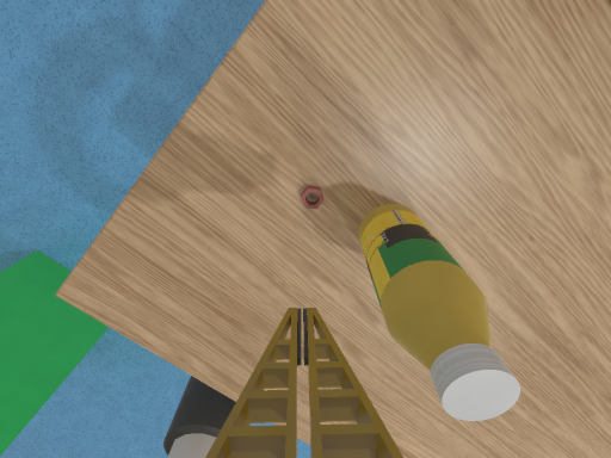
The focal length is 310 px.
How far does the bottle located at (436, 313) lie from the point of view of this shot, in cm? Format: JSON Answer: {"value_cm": 14.1}
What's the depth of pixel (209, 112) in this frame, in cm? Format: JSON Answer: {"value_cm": 22.1}
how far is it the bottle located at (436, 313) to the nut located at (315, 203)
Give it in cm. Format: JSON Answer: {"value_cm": 12.9}
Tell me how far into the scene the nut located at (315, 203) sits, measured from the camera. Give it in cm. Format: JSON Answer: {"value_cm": 24.3}
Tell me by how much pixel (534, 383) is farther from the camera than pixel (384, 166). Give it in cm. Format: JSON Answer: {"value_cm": 9.6}
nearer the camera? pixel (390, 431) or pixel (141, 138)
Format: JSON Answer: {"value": "pixel (390, 431)"}
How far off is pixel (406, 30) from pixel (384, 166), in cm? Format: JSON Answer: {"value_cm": 8.9}
